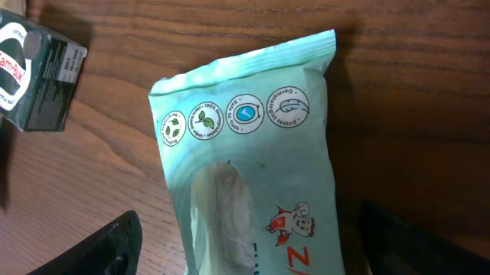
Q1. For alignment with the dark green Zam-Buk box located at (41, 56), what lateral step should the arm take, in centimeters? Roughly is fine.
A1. 12 cm to the left.

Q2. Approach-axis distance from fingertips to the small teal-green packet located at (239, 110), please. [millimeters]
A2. 13 mm.

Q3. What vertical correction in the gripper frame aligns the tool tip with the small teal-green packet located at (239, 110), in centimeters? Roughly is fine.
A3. 4 cm up.

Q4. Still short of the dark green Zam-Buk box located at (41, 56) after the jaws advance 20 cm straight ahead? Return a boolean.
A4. False

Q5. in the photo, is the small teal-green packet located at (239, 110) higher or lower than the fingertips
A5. Higher.

